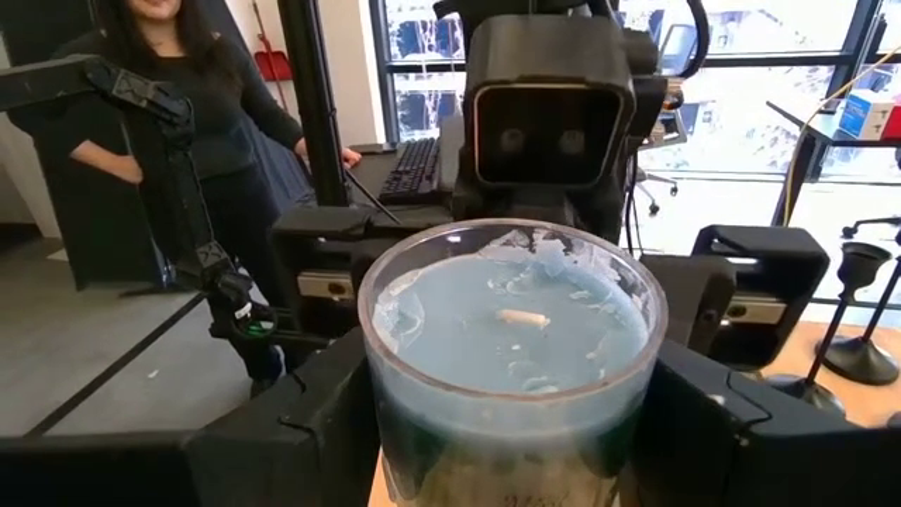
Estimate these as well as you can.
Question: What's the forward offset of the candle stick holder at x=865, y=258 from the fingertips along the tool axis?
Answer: Around 9.3 inches to go.

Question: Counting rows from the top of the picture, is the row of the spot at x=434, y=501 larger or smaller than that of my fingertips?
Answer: The row number is larger for the spot at x=434, y=501.

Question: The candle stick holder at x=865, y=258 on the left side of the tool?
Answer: no

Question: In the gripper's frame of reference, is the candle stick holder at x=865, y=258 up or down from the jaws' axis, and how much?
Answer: You'd move 2.9 inches down.

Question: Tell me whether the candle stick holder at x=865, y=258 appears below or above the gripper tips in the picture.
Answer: In the picture, the candle stick holder at x=865, y=258 is above the gripper tips.

